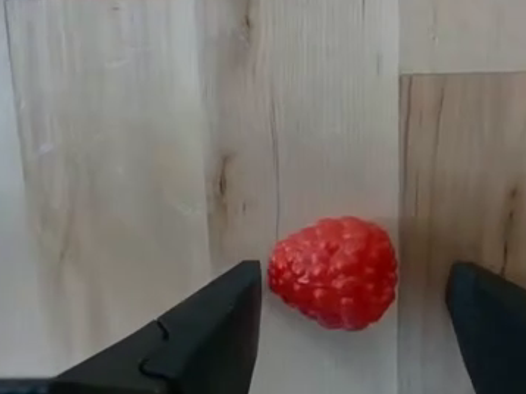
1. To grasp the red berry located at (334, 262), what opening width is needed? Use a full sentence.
The span of the red berry located at (334, 262) from edge to edge is 2.8 centimeters.
